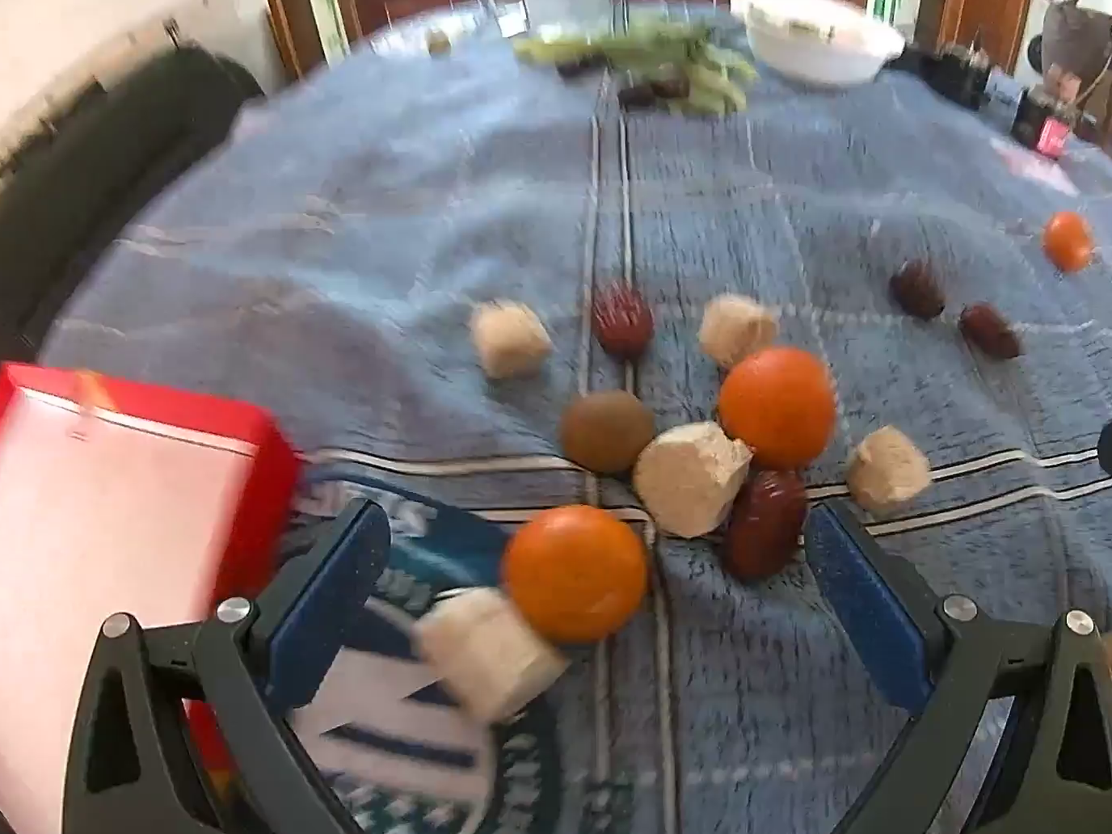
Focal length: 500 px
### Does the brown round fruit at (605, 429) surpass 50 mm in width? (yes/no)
no

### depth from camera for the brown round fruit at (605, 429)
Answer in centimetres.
approximately 12.8 cm

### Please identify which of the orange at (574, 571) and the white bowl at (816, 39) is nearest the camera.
the orange

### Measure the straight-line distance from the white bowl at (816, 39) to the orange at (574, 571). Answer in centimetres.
approximately 36.3 cm

